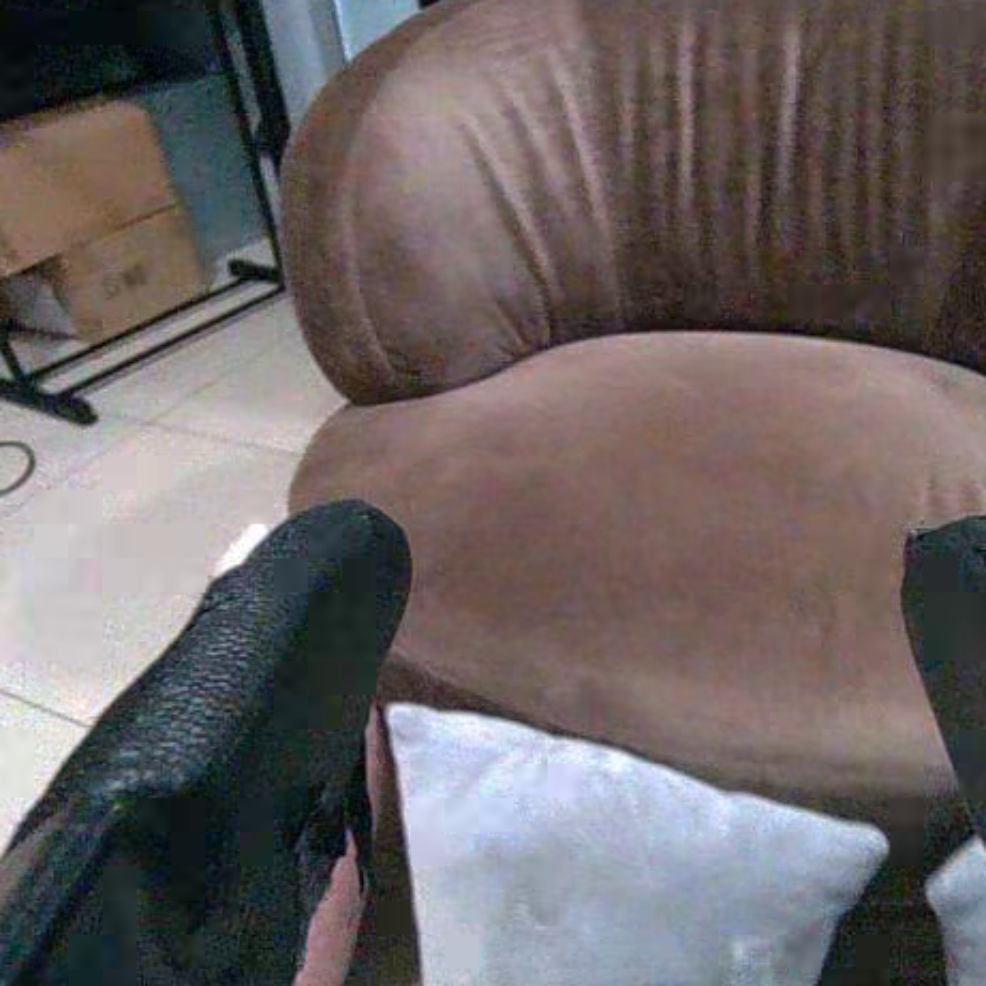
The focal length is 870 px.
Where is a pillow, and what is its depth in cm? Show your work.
Position in the image: (584, 873)
Edge pixels: (406, 847), (844, 914)
Size in the image = sqrt((844 - 406)^2 + (914 - 847)^2) = 443 px
Physical size ≈ 22.9 cm
Distance = focal length * physical size / size in the image = 870 * 22.9 / 443 = 45.0 cm
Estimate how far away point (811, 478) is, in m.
0.625
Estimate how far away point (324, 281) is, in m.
0.754
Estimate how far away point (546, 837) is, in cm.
45.0
